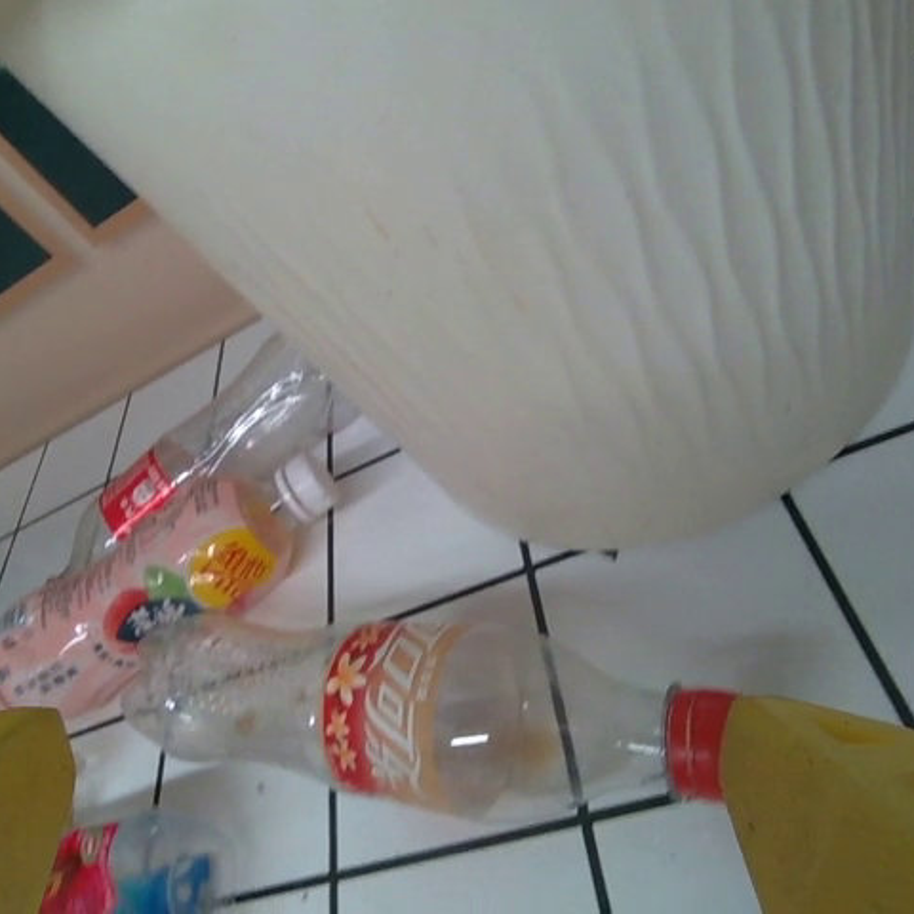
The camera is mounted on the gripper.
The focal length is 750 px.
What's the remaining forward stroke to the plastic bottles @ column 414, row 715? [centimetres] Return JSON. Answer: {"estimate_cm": 11}
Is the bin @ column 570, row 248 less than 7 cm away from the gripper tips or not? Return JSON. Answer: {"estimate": false}
